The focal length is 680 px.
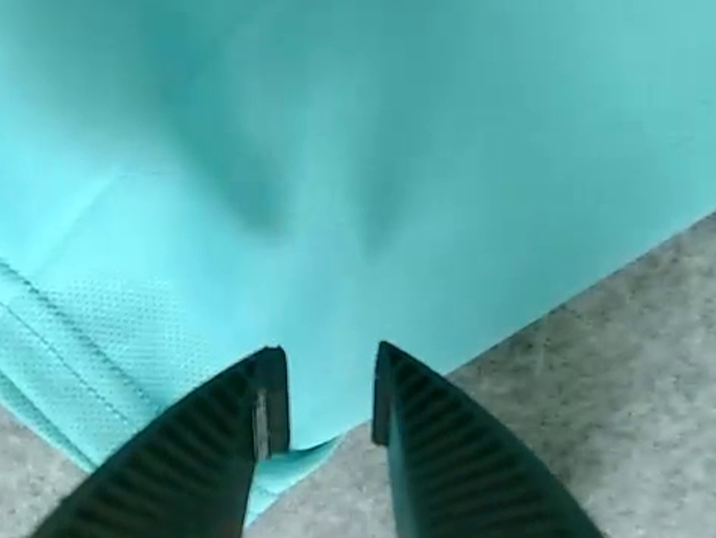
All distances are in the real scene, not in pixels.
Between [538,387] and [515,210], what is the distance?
57 mm

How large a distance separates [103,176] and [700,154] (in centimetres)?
13.4

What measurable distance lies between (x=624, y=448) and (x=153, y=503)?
0.534 feet

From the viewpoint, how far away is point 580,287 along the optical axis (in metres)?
0.176

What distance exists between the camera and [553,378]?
0.629 feet

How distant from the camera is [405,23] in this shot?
136mm

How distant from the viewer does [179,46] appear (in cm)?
13.3

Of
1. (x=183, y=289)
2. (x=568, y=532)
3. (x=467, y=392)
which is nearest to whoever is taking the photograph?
(x=568, y=532)

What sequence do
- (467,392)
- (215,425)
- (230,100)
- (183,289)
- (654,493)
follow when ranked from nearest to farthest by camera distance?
(215,425) → (230,100) → (183,289) → (467,392) → (654,493)

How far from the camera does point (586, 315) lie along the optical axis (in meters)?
0.181

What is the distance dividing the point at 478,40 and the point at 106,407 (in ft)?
0.427

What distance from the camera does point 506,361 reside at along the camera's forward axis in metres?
0.186

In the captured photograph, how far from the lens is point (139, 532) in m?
0.085

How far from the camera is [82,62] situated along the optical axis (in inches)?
5.22

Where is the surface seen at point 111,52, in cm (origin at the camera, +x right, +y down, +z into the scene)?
(-4.9, -4.3, 13.2)

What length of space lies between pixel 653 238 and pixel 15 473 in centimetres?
18.1

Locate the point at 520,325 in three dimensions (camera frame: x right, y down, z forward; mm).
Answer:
(42, 15, 180)

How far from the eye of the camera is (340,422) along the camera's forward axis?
191 millimetres

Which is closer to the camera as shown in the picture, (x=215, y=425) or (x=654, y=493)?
(x=215, y=425)

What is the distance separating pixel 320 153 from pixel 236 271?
0.036 metres

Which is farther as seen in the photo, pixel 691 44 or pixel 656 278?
pixel 656 278

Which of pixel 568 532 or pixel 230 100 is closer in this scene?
pixel 568 532

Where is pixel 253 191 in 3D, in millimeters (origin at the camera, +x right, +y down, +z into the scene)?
(-24, -17, 151)
